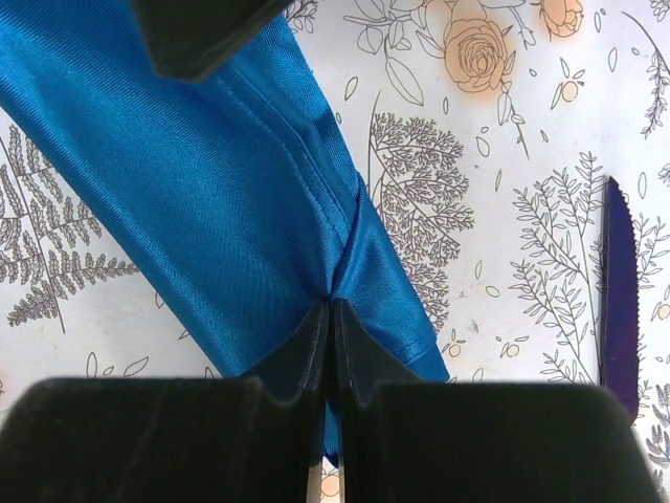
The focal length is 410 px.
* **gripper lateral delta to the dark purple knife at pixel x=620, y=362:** Right: 13.4 centimetres.
